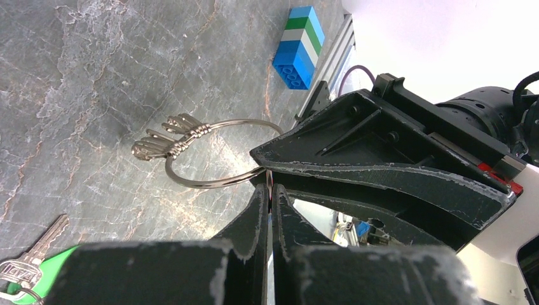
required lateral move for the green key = left
